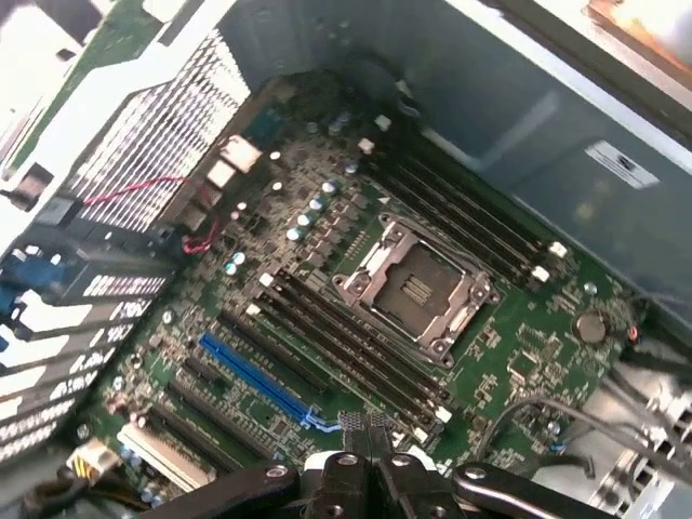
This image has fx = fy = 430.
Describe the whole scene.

The photo looks down into an open computer case with a green motherboard inside. A square processor socket with a metal frame sits between two banks of long dark slots, and one expansion slot is bright blue. A dark gripper reaches in from the bottom edge, and cables run along the lower right.

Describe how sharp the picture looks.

Slightly soft and grainy

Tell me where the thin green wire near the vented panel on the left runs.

The thin wire there is red, not green, and it runs across the vented panel down toward the board.

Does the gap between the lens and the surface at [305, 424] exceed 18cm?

yes

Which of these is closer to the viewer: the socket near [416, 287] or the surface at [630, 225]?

It looks like the surface at [630, 225] is nearer.

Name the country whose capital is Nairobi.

Kenya

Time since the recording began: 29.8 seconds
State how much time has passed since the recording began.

29.8 seconds have passed since the recording began.

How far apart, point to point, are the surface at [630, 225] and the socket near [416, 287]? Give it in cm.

About 13.3cm, straight-line.

